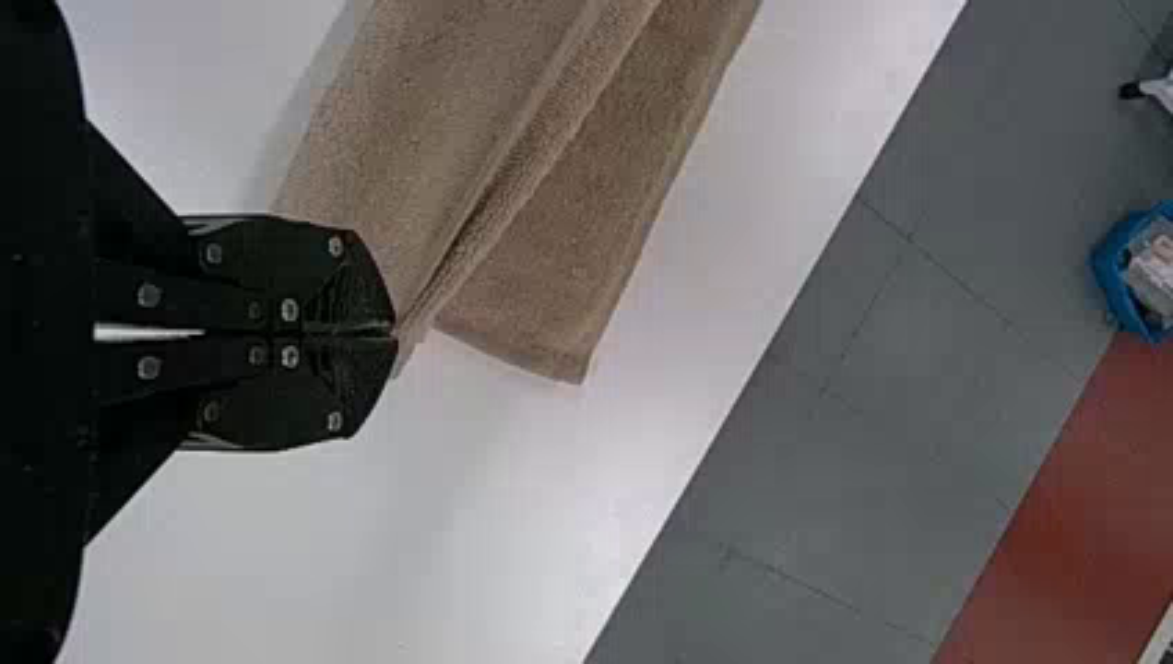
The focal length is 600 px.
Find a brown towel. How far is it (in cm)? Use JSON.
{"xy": [510, 114], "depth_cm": 29.9}
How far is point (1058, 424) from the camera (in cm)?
163.8
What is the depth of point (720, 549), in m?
1.36
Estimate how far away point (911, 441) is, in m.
1.48
